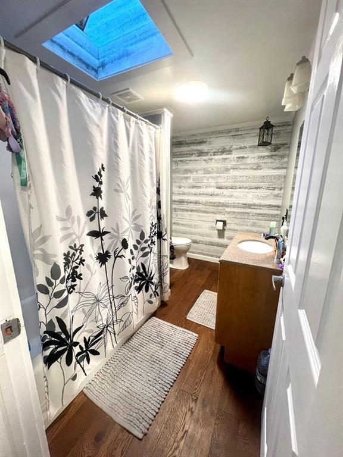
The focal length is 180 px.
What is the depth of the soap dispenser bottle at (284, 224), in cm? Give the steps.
Edges: (287, 208), (283, 239)
True size ≈ 25.4 cm
Size in pixels = √((287 − 283)² + (239 − 208)²) = 31 px
Depth = focal length × true size ÷ size in pixels = 180 × 25.4 ÷ 31 = 147.5 cm
